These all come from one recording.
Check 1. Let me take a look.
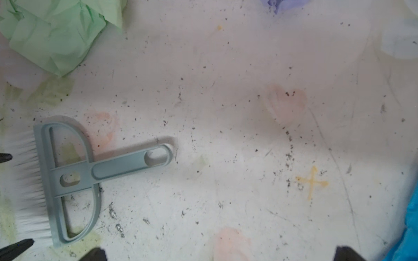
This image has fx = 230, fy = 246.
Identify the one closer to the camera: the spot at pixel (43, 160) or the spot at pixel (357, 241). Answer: The spot at pixel (357, 241).
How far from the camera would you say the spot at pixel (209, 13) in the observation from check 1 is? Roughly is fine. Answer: About 0.21 metres.
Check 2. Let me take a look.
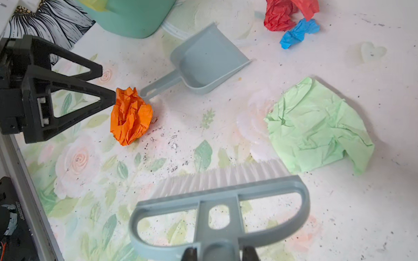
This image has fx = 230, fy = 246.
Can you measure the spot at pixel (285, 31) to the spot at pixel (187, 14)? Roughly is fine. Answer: About 0.22 metres.
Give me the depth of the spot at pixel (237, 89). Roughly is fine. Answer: About 0.38 metres.
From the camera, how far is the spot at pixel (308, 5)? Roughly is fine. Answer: About 0.33 metres.
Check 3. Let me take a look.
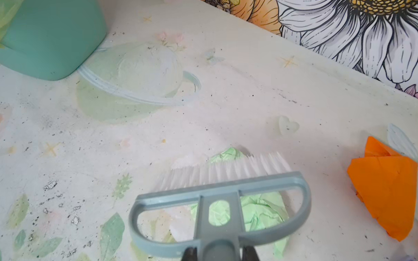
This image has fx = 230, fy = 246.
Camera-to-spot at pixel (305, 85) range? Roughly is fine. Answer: About 0.40 metres.
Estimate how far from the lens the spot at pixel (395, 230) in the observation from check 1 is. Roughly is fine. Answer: About 0.18 metres.
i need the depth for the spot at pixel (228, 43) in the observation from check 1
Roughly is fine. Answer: About 0.21 metres.
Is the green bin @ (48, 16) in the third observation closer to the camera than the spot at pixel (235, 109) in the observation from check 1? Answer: No.
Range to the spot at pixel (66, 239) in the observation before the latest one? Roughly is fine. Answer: About 0.40 metres.
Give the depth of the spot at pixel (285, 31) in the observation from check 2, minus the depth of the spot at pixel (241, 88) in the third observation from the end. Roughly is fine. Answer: 0.19 metres.
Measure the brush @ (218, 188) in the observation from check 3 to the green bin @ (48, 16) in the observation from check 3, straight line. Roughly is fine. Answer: About 0.42 metres.
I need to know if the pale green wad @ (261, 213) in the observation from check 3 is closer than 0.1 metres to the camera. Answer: No.
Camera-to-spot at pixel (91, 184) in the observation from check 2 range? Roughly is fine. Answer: About 0.42 metres.
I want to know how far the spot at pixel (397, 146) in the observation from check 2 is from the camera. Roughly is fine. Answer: About 0.27 metres.
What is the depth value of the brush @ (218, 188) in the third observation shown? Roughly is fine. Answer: About 0.12 metres.
